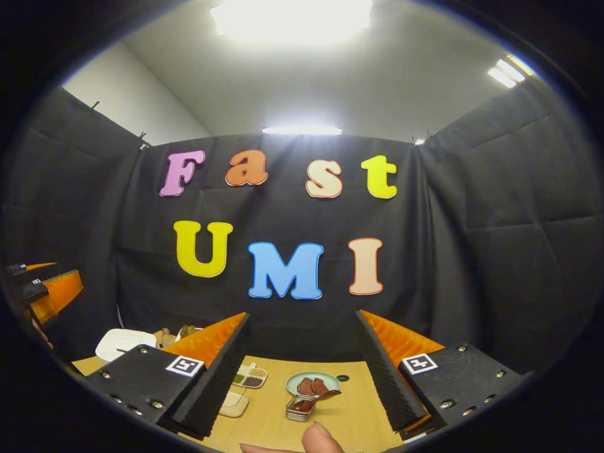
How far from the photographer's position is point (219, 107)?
2152 mm

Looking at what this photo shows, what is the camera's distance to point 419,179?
978 millimetres

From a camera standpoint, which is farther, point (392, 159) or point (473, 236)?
point (392, 159)

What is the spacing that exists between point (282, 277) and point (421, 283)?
683 mm

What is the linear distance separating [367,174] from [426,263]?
608mm

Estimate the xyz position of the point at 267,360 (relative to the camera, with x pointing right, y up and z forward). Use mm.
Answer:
(-158, -700, 725)

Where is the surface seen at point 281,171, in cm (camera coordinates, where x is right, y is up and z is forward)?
(-10.6, 32.5, 101.4)

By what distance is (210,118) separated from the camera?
239.5 cm

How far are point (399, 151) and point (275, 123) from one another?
7.249 feet

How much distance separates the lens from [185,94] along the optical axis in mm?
1755

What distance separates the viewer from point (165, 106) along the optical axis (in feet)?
5.590

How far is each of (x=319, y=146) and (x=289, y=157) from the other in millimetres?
188

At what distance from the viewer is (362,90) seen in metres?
1.767

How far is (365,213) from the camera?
0.971 m

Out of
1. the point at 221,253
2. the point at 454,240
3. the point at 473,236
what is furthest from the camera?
the point at 221,253

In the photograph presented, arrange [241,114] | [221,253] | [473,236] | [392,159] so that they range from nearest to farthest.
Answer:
1. [473,236]
2. [221,253]
3. [392,159]
4. [241,114]

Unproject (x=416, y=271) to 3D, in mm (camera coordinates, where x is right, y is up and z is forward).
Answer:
(567, -250, 865)

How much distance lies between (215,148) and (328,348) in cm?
135.6

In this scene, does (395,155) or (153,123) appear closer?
(395,155)

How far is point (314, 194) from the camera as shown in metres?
0.984

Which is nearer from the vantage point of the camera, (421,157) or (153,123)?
(421,157)

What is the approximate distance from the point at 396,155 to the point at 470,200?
1.892 ft

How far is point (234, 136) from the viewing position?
1039 mm
